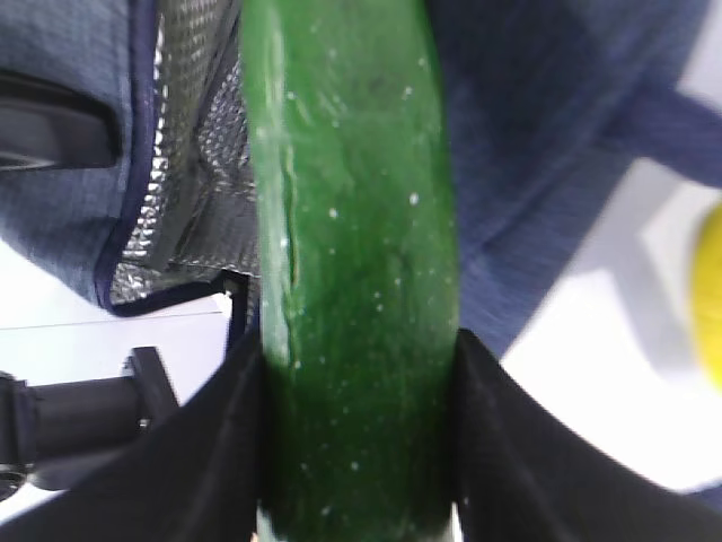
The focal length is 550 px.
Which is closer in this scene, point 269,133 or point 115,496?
point 115,496

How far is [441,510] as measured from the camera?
3.92 inches

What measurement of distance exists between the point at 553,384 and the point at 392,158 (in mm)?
186

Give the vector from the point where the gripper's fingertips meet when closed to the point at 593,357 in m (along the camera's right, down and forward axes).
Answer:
(0.095, 0.018, 0.106)

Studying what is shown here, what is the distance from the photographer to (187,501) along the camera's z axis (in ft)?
0.204

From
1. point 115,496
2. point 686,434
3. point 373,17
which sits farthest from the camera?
point 686,434

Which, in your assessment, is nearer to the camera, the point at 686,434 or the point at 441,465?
the point at 441,465

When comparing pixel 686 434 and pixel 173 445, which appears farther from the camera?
pixel 686 434

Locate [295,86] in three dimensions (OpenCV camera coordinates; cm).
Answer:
(-1.1, -2.6, 8.6)

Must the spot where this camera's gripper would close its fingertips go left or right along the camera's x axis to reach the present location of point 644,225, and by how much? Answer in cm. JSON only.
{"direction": "right", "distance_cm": 10.8}

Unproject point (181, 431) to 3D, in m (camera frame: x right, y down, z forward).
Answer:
(-0.026, 0.026, 0.079)

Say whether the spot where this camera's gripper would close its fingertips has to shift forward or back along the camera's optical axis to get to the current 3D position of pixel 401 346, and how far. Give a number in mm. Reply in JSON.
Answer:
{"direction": "back", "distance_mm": 29}

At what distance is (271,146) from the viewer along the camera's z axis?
8.9 centimetres

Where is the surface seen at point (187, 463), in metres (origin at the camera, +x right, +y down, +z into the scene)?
(-0.022, 0.027, 0.071)

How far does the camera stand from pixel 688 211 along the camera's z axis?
0.658 feet

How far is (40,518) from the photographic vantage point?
5.9cm

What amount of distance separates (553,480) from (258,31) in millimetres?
77

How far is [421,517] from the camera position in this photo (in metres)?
0.096

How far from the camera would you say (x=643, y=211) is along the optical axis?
213mm

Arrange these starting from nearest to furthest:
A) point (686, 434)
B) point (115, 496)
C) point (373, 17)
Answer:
point (115, 496)
point (373, 17)
point (686, 434)

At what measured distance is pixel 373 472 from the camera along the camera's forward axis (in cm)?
9.1

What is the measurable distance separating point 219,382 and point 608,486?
60mm

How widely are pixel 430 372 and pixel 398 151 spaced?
0.038 meters

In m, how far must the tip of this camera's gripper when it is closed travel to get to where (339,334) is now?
0.033

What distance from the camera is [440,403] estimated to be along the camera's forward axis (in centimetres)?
9.8

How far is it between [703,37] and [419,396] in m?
0.181

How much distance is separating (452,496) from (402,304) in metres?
0.040
